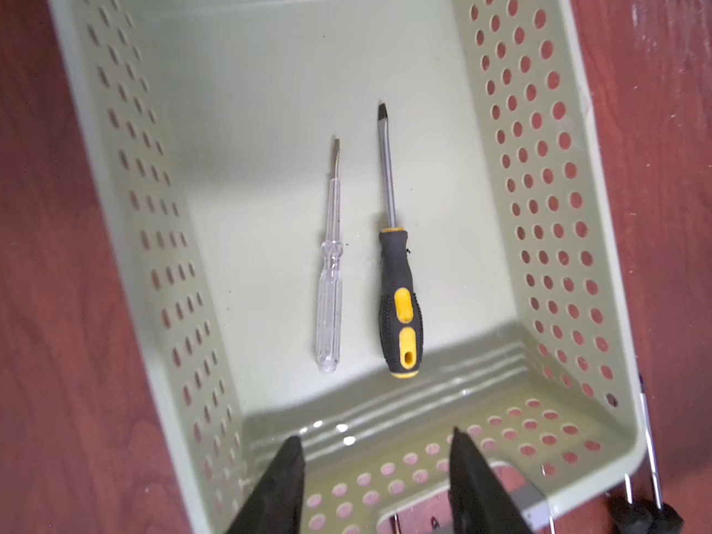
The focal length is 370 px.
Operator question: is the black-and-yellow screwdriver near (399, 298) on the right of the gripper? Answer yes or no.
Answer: Yes.
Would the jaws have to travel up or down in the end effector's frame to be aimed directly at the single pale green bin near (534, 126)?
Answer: Go up.
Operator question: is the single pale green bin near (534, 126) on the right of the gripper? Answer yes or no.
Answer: Yes.
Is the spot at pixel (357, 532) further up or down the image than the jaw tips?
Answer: In the image, the spot at pixel (357, 532) appears further down.
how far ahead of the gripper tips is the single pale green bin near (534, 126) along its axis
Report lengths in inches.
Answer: Estimated 5.9 inches.
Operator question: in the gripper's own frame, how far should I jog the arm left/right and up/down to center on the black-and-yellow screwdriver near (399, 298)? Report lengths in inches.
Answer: You'd move 0.4 inches right and 1.7 inches down.
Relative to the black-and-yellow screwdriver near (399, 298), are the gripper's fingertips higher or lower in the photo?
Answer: The gripper's fingertips are lower in the photo.
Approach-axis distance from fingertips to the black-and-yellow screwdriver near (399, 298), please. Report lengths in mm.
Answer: It's 116 millimetres.
